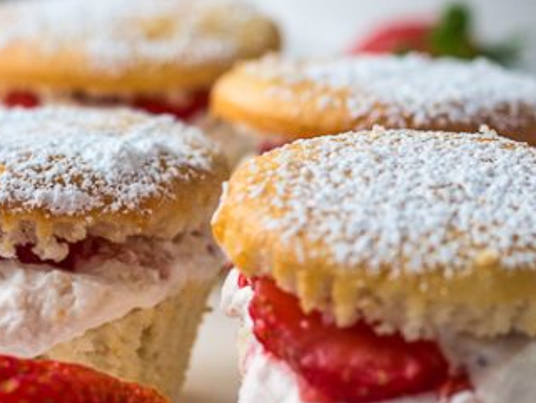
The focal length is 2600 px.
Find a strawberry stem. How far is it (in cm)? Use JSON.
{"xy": [463, 39], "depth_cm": 63.9}
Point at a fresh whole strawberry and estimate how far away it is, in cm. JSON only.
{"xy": [436, 39], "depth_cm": 63.9}
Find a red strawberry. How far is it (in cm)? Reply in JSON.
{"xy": [344, 353], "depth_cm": 43.4}
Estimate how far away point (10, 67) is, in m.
0.594
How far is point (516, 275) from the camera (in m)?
0.426
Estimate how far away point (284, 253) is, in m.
0.434
